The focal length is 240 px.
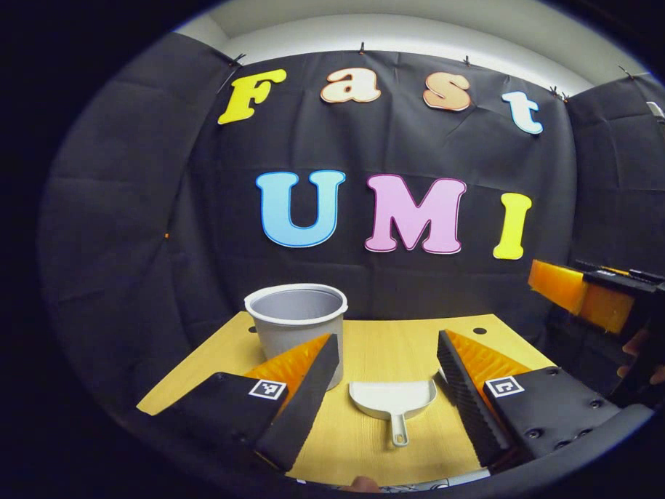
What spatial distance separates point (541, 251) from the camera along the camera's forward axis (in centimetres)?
57.0

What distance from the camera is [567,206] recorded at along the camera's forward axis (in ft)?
1.606

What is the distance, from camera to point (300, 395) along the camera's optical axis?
8.7 cm

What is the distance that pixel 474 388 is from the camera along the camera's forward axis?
6.8cm

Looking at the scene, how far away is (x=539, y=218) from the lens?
56.7 centimetres

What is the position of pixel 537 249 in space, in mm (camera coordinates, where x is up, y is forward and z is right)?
(4, 579, 706)

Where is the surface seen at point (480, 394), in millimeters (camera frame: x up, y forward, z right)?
(-68, 61, 55)

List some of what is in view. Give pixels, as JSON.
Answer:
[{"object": "grey garbage bin", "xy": [296, 324]}, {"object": "wooden table", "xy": [384, 342]}, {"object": "white dustpan", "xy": [392, 404]}]

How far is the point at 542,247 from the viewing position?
566mm

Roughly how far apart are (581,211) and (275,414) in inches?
38.71

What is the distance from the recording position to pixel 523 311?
63.6 cm

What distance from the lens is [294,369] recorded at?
10.7 cm

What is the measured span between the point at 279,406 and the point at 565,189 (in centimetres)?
98.1
